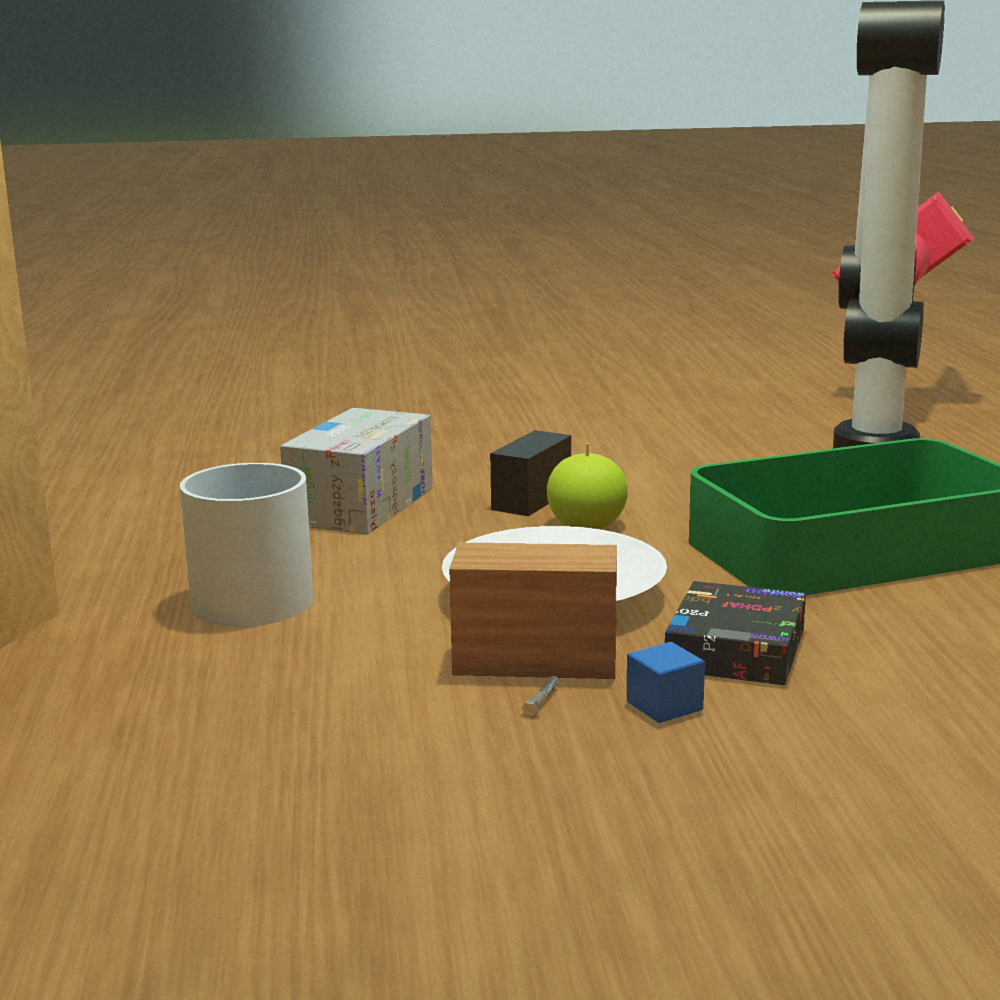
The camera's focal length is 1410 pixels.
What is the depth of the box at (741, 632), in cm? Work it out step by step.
Physical size ≈ 8.0 cm
Edges: (669, 625), (799, 639)
Size in the image = √((799 − 669)² + (639 − 625)²) = 131 px
Distance from the camera = focal length × physical size / size in the image = 1410 × 8.0 / 131 = 86.1 cm
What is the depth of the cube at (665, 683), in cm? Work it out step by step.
Physical size ≈ 4.6 cm
Edges: (665, 643), (665, 720)
Size in the image = 720 − 643 = 77 px
Distance from the camera = focal length × physical size / size in the image = 1410 × 4.6 / 77 = 84.2 cm
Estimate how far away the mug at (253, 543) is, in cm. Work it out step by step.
Physical size ≈ 8.1 cm
Edges: (186, 549), (309, 539)
Size in the image = √((309 − 186)² + (549 − 539)²) = 123 px
Distance from the camera = focal length × physical size / size in the image = 1410 × 8.1 / 123 = 92.9 cm
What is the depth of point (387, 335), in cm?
181.9
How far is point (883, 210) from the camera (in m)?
1.148
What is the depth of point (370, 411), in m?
1.200
